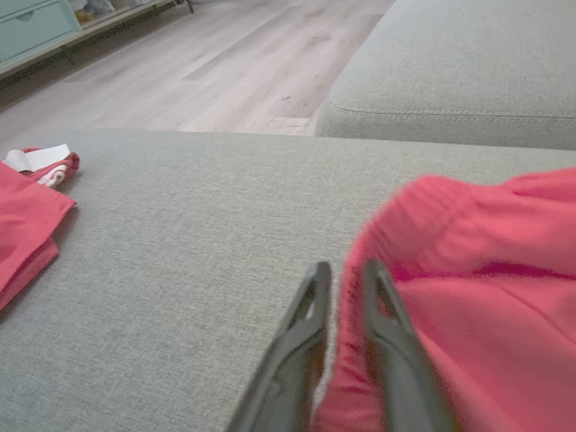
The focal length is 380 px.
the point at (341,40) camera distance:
1.82 m
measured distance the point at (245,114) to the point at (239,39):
0.96 m
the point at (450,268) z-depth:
0.11 m
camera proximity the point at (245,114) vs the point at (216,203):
the point at (216,203)
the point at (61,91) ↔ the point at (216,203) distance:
2.04 m
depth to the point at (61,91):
1.97 m
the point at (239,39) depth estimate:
2.13 m
